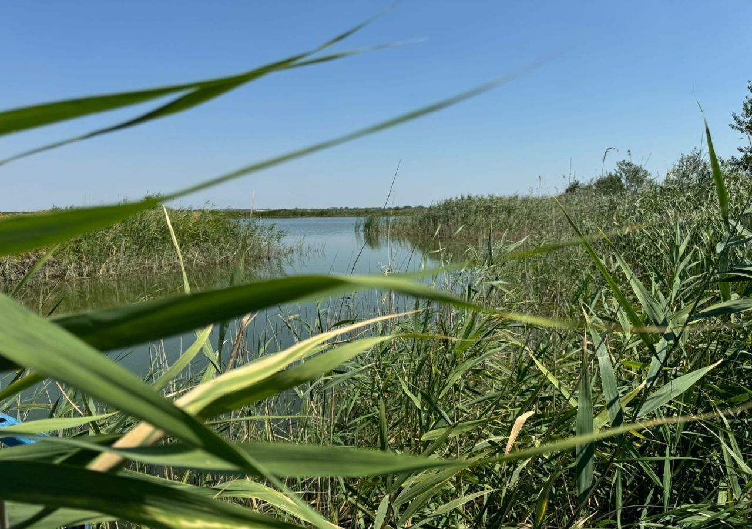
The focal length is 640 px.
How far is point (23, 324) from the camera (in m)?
0.41
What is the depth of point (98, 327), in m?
0.42
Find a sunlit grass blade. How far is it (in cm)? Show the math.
Pixel: (224, 308)
Endpoints: (56, 322), (480, 308)
Apparent size = sqrt((480 - 56)**2 + (322 - 308)**2) = 424 px
Actual size ~ 28.0 cm
Distance from the camera = focal length * actual size / apparent size = 640 * 28.0 / 424 = 42.3 cm
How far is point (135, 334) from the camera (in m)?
0.42
